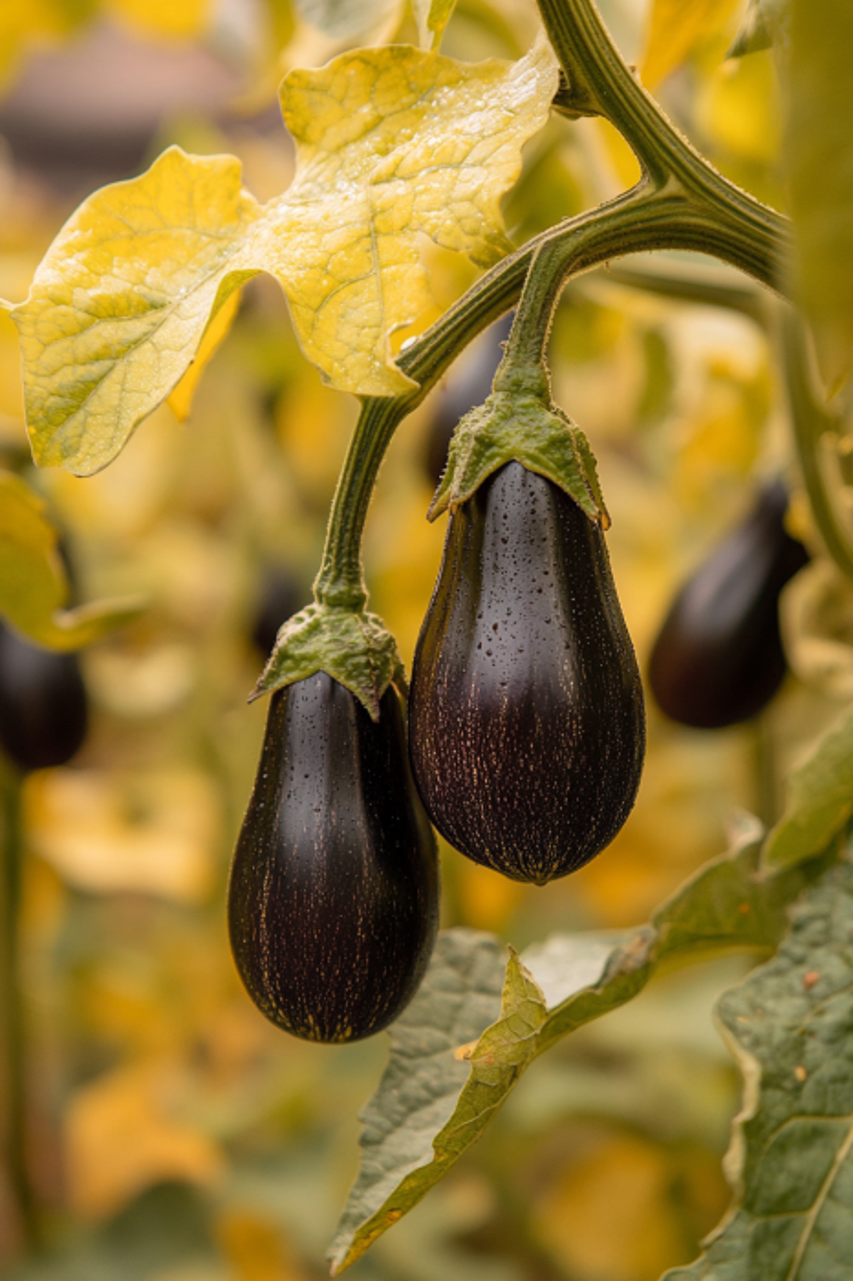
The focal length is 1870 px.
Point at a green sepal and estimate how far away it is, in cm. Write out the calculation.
Position in the image: (522, 443)
Opposite edges: (454, 438), (592, 454)
Size in pixels = √((592 - 454)² + (454 - 438)²) = 139 px
Physical size ≈ 4.2 cm
Depth = focal length × physical size / size in pixels = 1870 × 4.2 / 139 = 56.5 cm
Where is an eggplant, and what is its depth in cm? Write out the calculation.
Position in the image: (526, 687)
Opposite edges: (518, 463), (533, 881)
Size in pixels = √((533 - 518)² + (881 - 463)²) = 418 px
Physical size ≈ 12.7 cm
Depth = focal length × physical size / size in pixels = 1870 × 12.7 / 418 = 56.8 cm
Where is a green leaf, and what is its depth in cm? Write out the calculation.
Position in the image: (304, 238)
Opposite edges: (26, 385), (553, 81)
Size in pixels = √((553 - 26)² + (385 - 81)²) = 608 px
Physical size ≈ 18.5 cm
Depth = focal length × physical size / size in pixels = 1870 × 18.5 / 608 = 56.9 cm
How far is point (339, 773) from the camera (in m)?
0.614
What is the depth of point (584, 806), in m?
0.571
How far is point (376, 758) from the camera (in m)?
0.621
